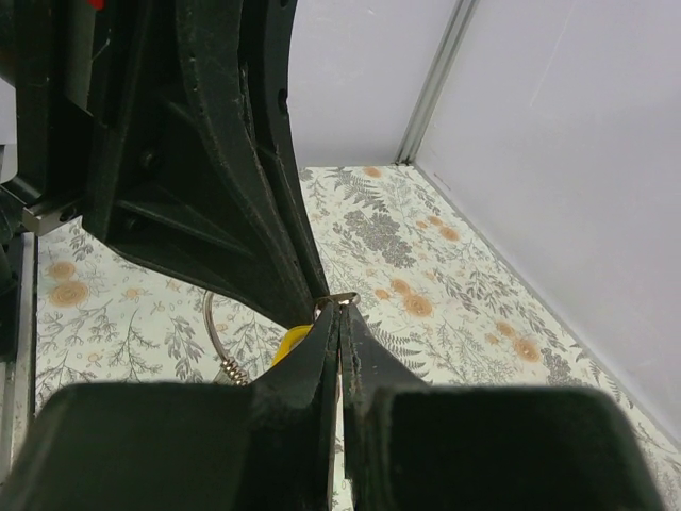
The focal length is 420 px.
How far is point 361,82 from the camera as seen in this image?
81.6 cm

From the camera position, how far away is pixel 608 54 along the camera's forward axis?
1.931ft

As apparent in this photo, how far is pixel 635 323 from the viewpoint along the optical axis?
23.74 inches

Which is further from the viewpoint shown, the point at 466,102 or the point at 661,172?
the point at 466,102

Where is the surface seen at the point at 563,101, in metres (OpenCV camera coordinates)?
(0.347, -0.251, 0.653)

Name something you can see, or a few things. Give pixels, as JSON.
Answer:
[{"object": "yellow key", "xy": [289, 343]}]

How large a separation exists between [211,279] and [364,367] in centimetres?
8.7

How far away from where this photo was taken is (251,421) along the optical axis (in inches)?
1.29

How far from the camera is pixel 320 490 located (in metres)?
0.068

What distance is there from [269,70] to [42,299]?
46.9cm

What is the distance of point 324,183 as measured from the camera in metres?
0.790

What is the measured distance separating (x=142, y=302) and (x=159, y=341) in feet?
0.198

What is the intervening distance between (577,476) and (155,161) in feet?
0.445

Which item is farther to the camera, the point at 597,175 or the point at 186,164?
the point at 597,175

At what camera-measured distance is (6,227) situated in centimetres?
39.4

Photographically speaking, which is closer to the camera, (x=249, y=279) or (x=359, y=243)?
(x=249, y=279)

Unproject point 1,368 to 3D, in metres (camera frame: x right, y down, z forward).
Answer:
(-0.331, 0.105, 0.398)

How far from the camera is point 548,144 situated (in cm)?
68.5
